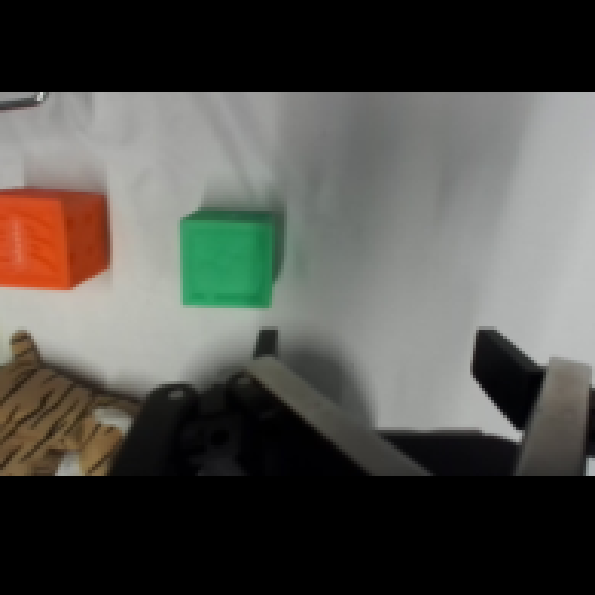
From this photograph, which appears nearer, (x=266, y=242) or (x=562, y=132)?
(x=266, y=242)

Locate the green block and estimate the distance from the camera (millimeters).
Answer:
(230,257), 222 millimeters

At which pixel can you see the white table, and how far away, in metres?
[419,187], 0.258 metres

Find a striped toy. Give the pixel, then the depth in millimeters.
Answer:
(28,407), 255 millimeters

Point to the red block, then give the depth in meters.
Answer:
(38, 239), 0.216 meters

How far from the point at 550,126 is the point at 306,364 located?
0.801 ft

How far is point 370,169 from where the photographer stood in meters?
0.254

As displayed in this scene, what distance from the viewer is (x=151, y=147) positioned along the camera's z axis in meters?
0.247

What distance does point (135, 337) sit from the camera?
0.947 feet

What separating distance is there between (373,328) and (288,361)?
73 millimetres

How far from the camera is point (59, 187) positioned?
254 millimetres

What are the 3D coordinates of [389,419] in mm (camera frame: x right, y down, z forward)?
(78, 104, 316)

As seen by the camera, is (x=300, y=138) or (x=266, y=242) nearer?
(x=266, y=242)

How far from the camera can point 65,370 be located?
0.971 feet

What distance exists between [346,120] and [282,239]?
0.300ft

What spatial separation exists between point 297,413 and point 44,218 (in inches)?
8.02

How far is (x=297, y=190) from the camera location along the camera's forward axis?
0.257 m

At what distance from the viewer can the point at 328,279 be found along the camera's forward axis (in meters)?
0.277

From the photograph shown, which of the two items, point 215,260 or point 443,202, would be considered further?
point 443,202

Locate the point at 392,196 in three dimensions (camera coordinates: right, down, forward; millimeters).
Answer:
(67, -72, 260)

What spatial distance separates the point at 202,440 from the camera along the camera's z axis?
9.9 centimetres
